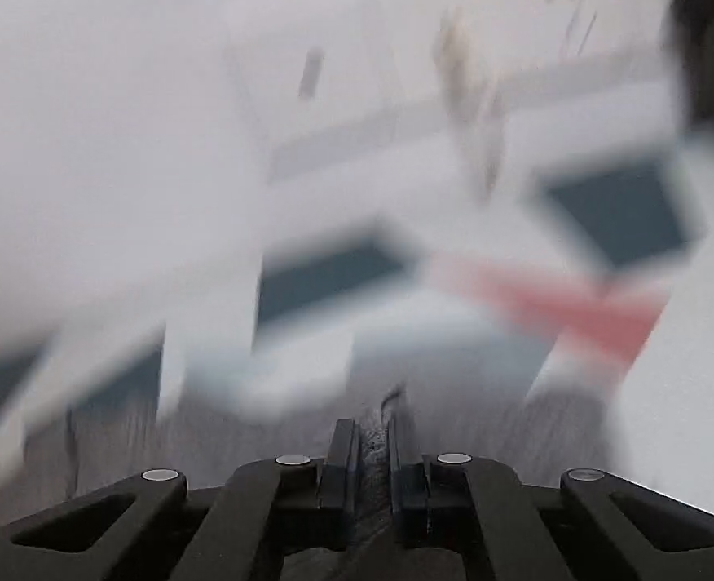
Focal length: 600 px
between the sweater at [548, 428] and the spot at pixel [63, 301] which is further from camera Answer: spot at pixel [63, 301]
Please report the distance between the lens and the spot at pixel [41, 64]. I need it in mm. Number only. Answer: 314
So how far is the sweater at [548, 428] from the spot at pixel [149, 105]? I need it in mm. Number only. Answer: 285
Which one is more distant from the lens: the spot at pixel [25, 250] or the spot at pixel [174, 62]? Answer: spot at pixel [25, 250]
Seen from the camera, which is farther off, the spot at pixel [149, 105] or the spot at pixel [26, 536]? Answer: spot at pixel [149, 105]
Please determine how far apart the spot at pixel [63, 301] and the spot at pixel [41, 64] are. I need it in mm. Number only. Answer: 172
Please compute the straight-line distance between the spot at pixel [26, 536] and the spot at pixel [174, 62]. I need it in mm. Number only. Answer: 316
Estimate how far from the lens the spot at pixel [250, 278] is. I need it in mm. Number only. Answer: 376
